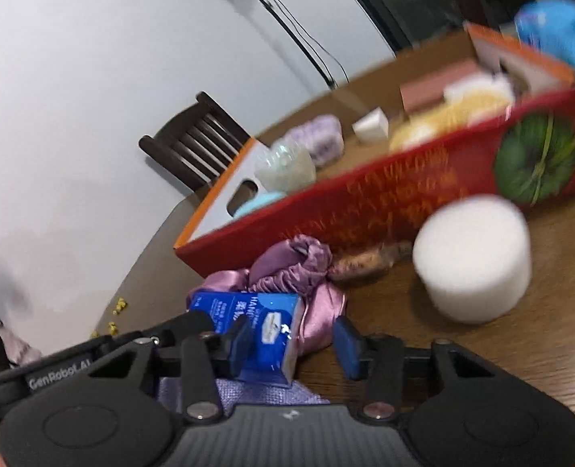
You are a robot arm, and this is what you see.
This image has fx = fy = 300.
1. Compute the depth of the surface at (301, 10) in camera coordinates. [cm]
131.4
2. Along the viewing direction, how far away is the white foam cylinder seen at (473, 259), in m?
0.110
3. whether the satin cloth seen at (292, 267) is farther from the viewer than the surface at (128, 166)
no
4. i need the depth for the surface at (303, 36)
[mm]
1417
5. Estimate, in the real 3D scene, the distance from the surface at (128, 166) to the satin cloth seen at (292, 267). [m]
0.806
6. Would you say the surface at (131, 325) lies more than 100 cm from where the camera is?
no
